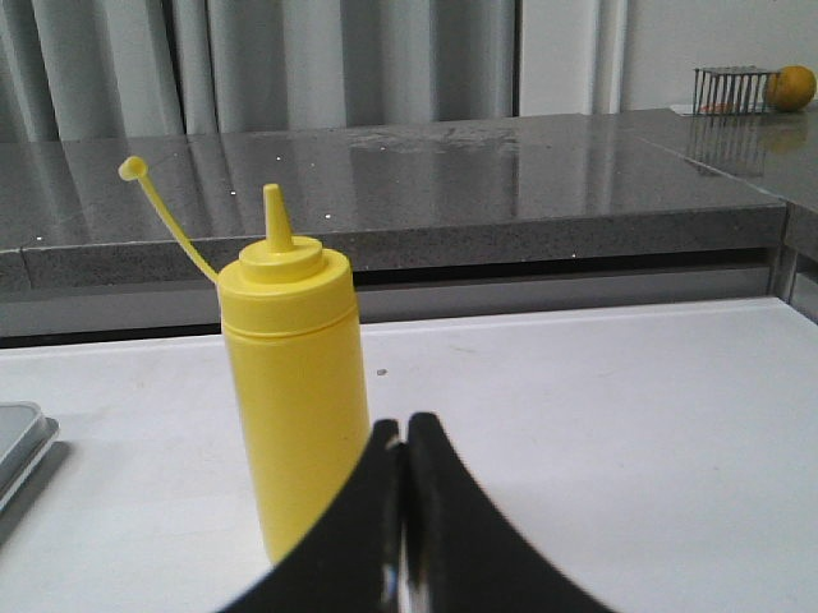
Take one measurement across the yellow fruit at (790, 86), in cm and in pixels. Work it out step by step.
Physical size ≈ 6.8 cm
Endpoints: (790, 67), (790, 110)
Size in pixels = 110 - 67 = 43 px
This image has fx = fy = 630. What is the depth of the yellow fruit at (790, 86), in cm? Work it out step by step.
Distance from the camera = focal length * physical size / size in pixels = 630 * 6.8 / 43 = 99.6 cm
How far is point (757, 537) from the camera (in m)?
0.341
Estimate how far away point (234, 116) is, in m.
1.127
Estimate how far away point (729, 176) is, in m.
0.673
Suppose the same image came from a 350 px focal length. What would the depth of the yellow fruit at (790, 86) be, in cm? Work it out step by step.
Distance from the camera = focal length * physical size / size in pixels = 350 * 6.8 / 43 = 55.3 cm
